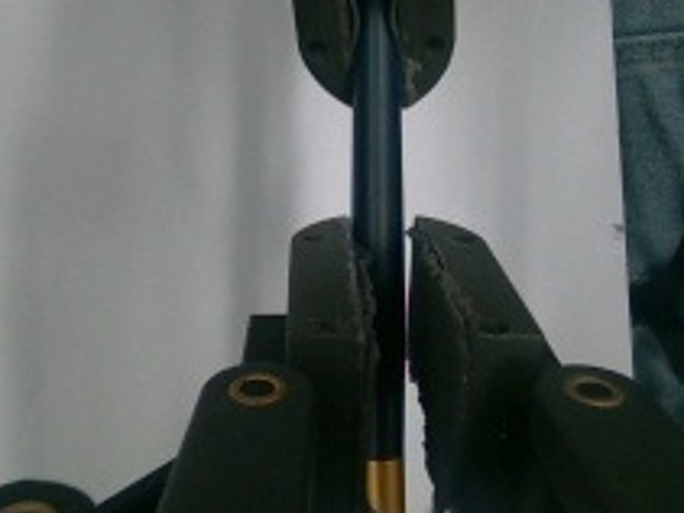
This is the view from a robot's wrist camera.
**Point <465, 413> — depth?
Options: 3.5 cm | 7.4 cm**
7.4 cm

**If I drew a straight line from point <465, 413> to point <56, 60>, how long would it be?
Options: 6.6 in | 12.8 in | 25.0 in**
6.6 in

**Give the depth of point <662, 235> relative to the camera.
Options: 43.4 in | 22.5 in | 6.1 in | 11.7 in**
11.7 in

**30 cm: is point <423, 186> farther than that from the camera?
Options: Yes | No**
No

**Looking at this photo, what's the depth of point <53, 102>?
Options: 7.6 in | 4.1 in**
7.6 in

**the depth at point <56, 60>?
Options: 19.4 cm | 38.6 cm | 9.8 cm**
19.4 cm

